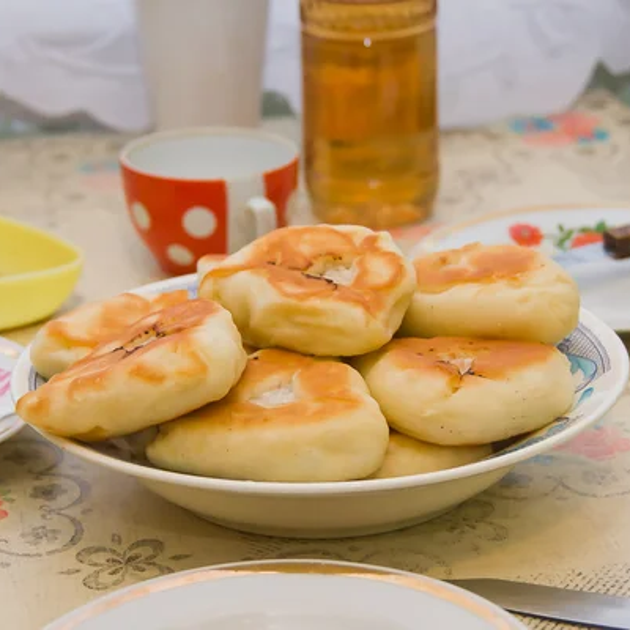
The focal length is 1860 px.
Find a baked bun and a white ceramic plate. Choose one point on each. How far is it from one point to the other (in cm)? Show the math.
Baked bun: at (281, 426), depth ≈ 70.1 cm
White ceramic plate: at (370, 493), depth ≈ 69.6 cm
Gap in the image plane ≈ 4.2 cm
Depth gap = 70.1 − 69.6 = 0.5 cm
Total distance = √(gap in the image plane² + depth gap²) = √(4.2² + 0.5²) = 4.2 cm
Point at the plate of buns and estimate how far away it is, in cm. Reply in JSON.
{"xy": [323, 381], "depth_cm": 72.3}
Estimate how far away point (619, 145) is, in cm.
123.7
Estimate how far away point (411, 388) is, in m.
0.72
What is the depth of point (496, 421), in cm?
71.9
